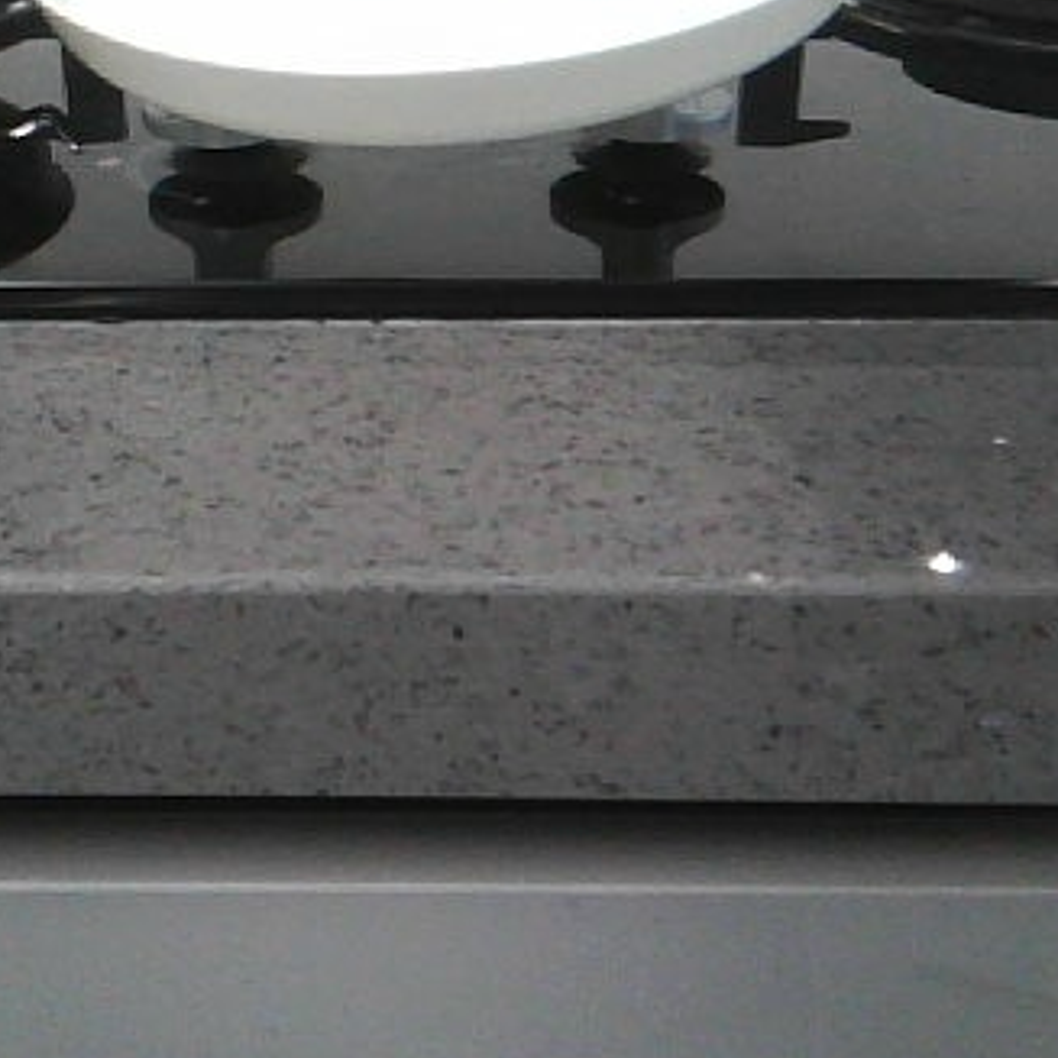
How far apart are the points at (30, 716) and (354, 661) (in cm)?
5.0
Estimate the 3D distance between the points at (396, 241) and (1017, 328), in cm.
56.8
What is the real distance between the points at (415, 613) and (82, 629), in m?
0.05
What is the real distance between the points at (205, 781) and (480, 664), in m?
0.05
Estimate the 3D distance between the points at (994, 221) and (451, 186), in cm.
40.0
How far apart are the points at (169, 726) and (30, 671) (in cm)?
2.2
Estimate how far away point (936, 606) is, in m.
0.23
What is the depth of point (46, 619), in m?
0.23
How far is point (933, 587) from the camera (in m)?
0.23
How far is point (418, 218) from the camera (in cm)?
85.5
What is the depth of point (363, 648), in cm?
23.5
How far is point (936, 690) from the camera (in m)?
0.24
